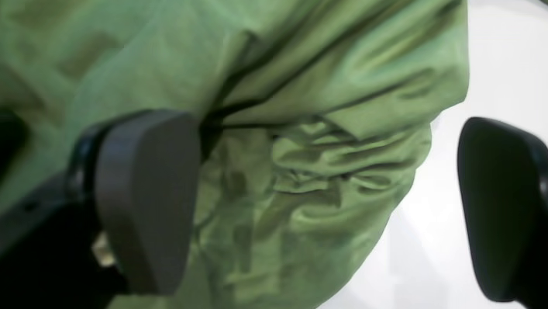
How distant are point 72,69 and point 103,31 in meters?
0.026

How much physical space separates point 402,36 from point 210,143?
0.347 feet

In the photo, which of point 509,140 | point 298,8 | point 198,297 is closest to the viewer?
point 509,140

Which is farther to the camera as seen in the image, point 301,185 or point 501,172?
point 301,185

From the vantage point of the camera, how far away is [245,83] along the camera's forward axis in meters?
0.181

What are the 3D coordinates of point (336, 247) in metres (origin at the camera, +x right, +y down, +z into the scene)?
(0.033, 0.048, 0.217)

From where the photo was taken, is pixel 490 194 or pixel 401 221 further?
pixel 401 221

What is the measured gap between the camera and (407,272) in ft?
0.807

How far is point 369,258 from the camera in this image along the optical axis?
0.245m

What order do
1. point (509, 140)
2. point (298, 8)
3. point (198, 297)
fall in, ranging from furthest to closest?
1. point (198, 297)
2. point (298, 8)
3. point (509, 140)

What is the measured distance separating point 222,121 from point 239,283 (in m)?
0.091

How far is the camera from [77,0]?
234mm

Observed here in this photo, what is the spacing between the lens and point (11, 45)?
23.3 cm

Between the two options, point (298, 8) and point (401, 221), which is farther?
point (401, 221)

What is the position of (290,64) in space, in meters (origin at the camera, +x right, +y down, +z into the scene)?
(0.007, -0.037, 0.180)

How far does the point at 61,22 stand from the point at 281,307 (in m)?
0.188

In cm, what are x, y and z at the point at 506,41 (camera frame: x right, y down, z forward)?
(13.8, -6.7, 24.1)

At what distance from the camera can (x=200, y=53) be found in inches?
6.36

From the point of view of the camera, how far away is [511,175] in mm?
75

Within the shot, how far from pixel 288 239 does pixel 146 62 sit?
11.2 centimetres

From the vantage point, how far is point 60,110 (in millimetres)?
234

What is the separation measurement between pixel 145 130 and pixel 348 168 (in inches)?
5.39

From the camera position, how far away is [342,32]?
0.181m
